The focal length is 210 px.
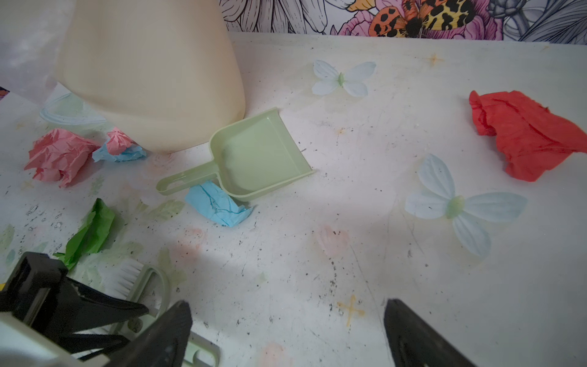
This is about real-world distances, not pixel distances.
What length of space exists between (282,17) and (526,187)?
46.7cm

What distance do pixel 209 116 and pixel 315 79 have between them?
0.611 ft

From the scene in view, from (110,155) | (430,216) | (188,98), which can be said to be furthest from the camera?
(110,155)

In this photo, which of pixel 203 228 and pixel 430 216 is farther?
pixel 203 228

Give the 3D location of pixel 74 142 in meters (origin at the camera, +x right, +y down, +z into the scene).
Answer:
(-0.347, -0.080, 0.333)

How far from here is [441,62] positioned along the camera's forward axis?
1.050ft

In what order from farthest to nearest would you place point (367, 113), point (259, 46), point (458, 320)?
1. point (259, 46)
2. point (367, 113)
3. point (458, 320)

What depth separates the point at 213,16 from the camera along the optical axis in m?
0.220

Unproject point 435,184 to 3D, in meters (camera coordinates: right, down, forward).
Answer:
(0.173, -0.010, 0.239)

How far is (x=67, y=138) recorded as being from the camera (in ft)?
1.101

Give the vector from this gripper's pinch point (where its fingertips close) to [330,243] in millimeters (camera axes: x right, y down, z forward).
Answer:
(49, 2, 135)

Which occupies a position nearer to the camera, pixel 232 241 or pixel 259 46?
pixel 232 241

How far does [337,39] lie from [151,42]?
12.73 inches

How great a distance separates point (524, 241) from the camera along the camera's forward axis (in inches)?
7.95

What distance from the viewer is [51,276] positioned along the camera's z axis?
0.147 metres

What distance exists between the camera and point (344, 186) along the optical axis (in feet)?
0.841

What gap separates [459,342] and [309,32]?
1.664 feet

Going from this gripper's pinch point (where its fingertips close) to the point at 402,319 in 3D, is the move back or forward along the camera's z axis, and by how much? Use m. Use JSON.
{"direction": "back", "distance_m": 0.017}

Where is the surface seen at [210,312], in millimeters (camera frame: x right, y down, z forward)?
(-82, 118, 219)

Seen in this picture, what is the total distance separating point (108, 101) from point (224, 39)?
0.483ft

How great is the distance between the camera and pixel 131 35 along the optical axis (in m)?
0.184

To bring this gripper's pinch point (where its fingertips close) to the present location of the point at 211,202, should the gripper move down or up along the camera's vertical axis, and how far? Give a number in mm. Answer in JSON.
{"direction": "up", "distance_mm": 40}

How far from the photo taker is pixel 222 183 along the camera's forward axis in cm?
25.3

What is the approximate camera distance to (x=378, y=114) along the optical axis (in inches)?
11.64

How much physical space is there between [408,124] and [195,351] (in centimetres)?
35.8

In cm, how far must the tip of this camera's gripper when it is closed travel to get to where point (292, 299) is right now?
12.8

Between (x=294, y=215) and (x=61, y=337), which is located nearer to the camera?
(x=61, y=337)
